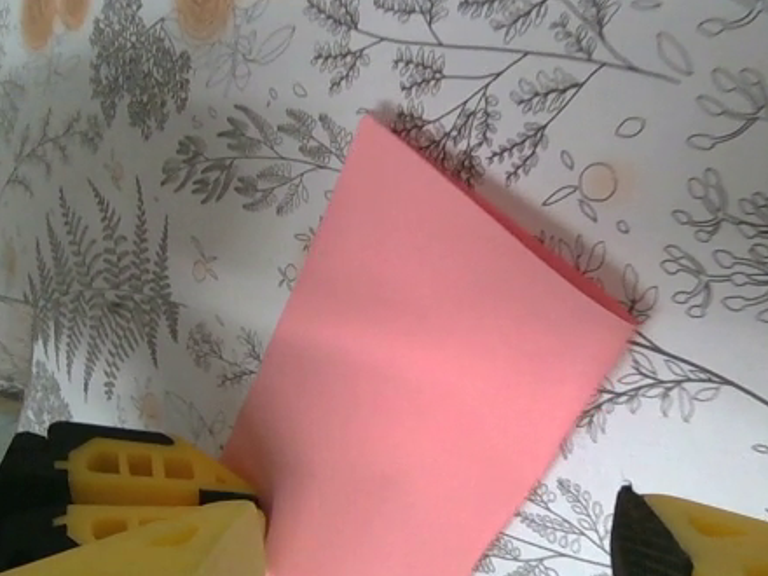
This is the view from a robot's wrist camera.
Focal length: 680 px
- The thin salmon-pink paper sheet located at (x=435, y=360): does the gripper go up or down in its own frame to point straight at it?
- down
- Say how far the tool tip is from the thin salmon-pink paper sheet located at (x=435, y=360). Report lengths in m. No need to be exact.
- 0.09 m
